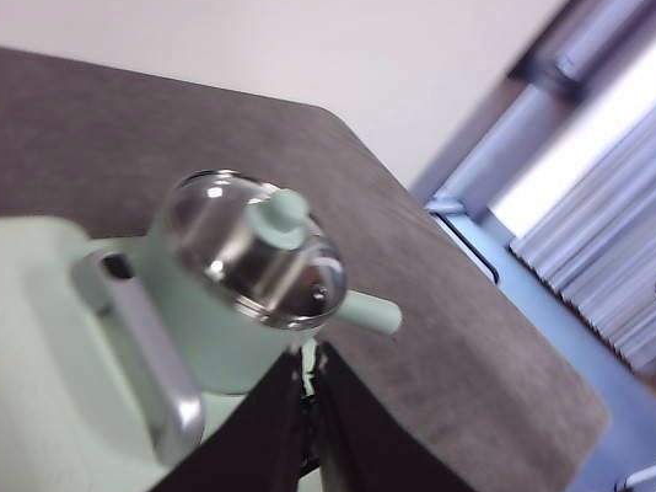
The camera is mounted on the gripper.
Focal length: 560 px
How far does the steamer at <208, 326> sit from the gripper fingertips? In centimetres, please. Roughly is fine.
27 centimetres
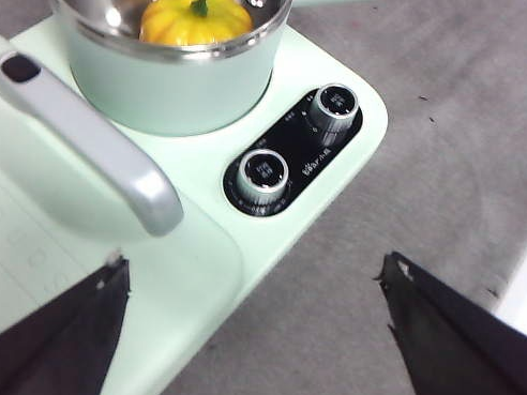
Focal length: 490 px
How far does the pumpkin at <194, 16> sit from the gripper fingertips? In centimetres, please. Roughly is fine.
24 centimetres
